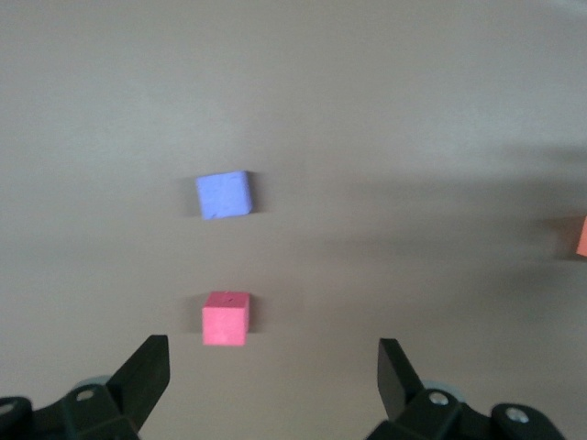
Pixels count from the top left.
Question: Treating the picture as a map oriented with north at the top, which is further south: the pinkish-red cube near (224, 319) or the purple-blue cube near (222, 195)?
Answer: the pinkish-red cube

Question: Would pushing the purple-blue cube near (222, 195) toward the gripper mean moving it leftward in the camera's view?
Answer: no

